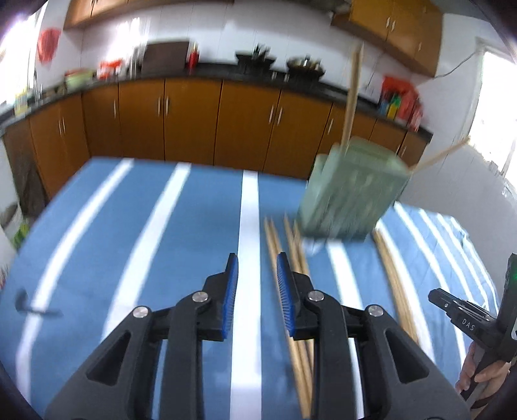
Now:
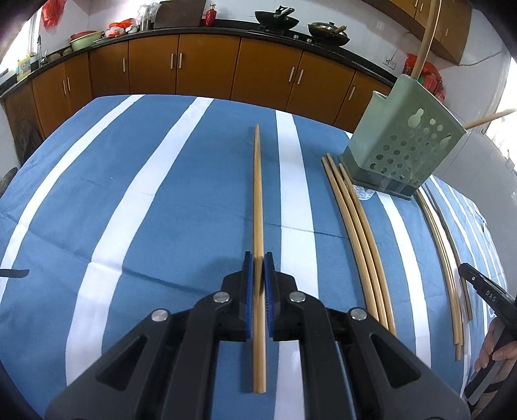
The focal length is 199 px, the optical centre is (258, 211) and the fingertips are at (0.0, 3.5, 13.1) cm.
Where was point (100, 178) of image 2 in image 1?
[107, 244]
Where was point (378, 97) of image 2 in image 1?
[318, 167]
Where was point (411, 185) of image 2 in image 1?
[361, 230]
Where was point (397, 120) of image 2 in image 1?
[334, 183]
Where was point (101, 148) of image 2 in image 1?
[104, 218]
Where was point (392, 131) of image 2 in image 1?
[331, 191]
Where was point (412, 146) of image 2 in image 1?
[353, 201]
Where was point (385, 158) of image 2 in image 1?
[329, 215]
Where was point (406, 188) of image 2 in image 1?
[356, 233]
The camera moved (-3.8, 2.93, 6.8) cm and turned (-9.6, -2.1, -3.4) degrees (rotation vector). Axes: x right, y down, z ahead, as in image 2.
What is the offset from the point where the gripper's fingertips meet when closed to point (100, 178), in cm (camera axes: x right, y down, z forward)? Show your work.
Match in image 1: (107, 244)
Lens distortion: too large to triangulate
Depth: about 14.1 cm
Right of the camera: about -14.8 cm
Down from the camera: about -3.1 cm
Offset = (right, down, depth) - fingertips = (-14.8, -3.1, 14.1) - (0.0, 3.5, 13.1) = (-14.8, -6.6, 1.0) cm
Is that point where the fingertips would close? no
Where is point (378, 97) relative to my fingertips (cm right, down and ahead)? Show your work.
Match in image 1: (318, 167)
Lens distortion: too large to triangulate
Depth: about 15.8 cm
Right of the camera: about 12.8 cm
Down from the camera: about -12.1 cm
Offset = (right, down, depth) - fingertips = (12.8, -12.1, 15.8) - (0.0, 3.5, 13.1) = (12.8, -15.6, 2.7) cm
Is that point where the fingertips would close? no
